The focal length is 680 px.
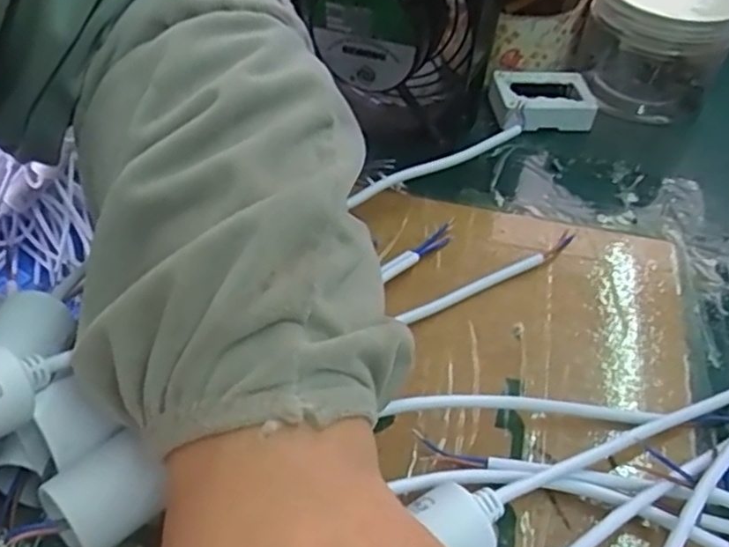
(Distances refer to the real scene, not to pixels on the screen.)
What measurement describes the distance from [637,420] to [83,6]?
255 mm

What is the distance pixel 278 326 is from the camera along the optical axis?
0.18 meters

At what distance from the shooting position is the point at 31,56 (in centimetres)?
24.0

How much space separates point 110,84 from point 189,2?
0.04 m

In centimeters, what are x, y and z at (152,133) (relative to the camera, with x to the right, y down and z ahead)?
(-6.9, -4.5, 21.9)

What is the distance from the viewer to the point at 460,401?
25.9 centimetres

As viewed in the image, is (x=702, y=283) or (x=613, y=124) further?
(x=613, y=124)

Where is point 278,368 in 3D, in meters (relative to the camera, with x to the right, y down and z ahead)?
(-0.023, 0.025, 0.178)

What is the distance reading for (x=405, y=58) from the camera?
1.154 feet

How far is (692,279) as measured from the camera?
331mm

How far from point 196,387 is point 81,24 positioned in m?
0.14

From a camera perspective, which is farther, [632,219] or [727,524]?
[632,219]

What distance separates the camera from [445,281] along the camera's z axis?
31.9 cm

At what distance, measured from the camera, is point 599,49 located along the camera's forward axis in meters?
0.45

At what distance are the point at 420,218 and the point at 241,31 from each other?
0.469ft

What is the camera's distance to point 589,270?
328 millimetres

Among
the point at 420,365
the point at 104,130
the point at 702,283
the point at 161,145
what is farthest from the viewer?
the point at 702,283

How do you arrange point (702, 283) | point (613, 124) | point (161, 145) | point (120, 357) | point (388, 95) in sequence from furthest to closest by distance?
point (613, 124)
point (388, 95)
point (702, 283)
point (161, 145)
point (120, 357)

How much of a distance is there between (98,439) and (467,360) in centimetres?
15.0

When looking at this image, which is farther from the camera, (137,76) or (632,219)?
(632,219)

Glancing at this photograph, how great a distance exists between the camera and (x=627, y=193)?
37.2 centimetres

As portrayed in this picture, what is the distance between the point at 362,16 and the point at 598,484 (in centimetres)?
24.5

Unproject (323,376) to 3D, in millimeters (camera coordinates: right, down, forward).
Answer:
(-11, 28, 184)
